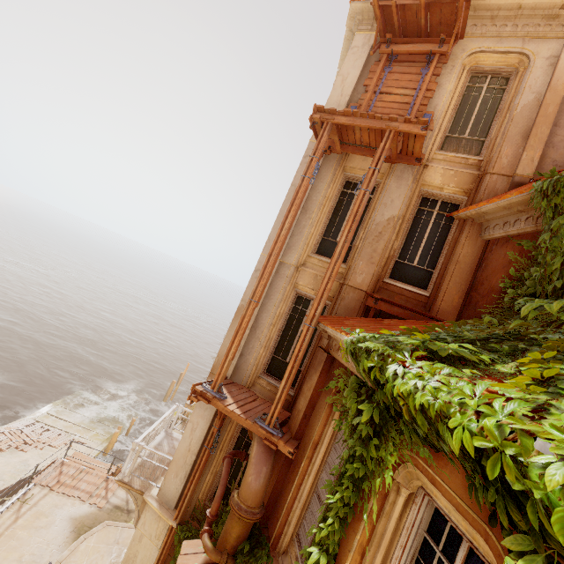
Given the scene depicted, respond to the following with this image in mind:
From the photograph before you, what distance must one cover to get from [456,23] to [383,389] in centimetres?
913

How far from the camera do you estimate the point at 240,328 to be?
6895 mm

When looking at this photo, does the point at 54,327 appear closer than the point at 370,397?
No

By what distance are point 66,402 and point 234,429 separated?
2902cm

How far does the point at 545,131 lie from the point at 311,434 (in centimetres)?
884

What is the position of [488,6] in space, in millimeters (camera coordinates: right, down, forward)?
(5467, -7286, 7461)

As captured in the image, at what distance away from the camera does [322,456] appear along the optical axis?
18.0 ft

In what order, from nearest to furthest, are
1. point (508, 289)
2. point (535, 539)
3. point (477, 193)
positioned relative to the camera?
1. point (535, 539)
2. point (508, 289)
3. point (477, 193)

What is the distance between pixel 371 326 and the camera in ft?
18.1

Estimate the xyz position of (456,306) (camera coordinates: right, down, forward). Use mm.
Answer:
(4153, 575, 6695)

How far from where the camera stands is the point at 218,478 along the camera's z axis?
817 cm

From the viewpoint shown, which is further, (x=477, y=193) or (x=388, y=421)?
(x=477, y=193)

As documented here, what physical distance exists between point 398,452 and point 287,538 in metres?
3.67

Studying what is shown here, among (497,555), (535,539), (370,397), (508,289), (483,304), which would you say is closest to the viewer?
(535,539)

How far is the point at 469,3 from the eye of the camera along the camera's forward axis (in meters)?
6.70

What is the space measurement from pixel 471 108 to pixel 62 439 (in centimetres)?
3211

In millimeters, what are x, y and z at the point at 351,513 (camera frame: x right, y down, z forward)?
(909, 3041, 3707)

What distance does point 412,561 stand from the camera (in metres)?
3.18

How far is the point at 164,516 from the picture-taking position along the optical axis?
25.2ft

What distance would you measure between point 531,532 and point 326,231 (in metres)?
7.61

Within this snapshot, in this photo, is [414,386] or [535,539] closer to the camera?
[535,539]

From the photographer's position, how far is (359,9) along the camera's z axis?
28.8 feet

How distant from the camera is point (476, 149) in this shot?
7668 mm
